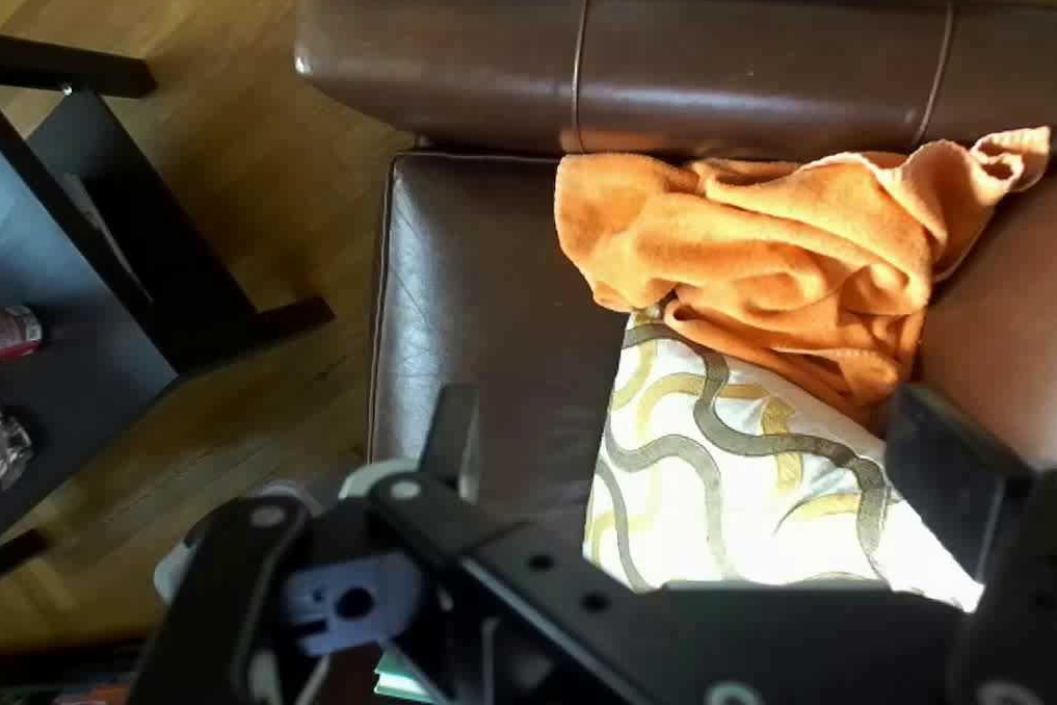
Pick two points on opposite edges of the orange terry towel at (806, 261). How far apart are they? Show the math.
True span ~ 20.2 cm
Edge pixels: (801, 166), (815, 394)
Apparent span = sqrt((815 - 801)**2 + (394 - 166)**2) = 228 px
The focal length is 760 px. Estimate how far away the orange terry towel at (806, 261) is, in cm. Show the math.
Depth = focal length * true span / apparent span = 760 * 20.2 / 228 = 67.3 cm
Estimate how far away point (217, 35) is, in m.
1.35
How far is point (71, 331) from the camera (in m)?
0.85
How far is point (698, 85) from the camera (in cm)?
60.4
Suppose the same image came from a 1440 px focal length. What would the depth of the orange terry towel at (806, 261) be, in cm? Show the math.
Depth = focal length * true span / apparent span = 1440 * 20.2 / 228 = 127.6 cm
